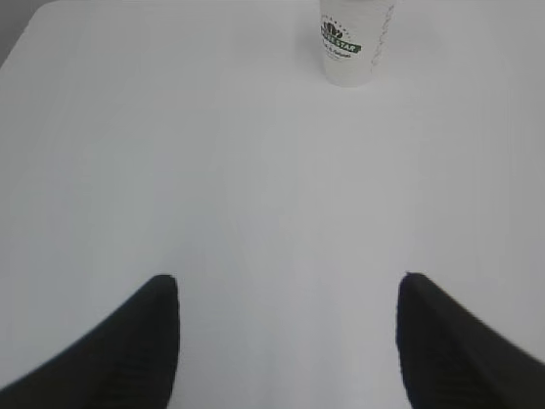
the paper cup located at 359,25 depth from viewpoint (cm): 44.6
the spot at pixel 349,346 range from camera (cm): 35.3
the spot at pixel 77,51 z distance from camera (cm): 57.3
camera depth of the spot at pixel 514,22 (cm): 57.0
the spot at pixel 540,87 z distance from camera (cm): 50.3
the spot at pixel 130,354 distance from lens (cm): 8.8
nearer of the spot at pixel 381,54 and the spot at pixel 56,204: spot at pixel 56,204
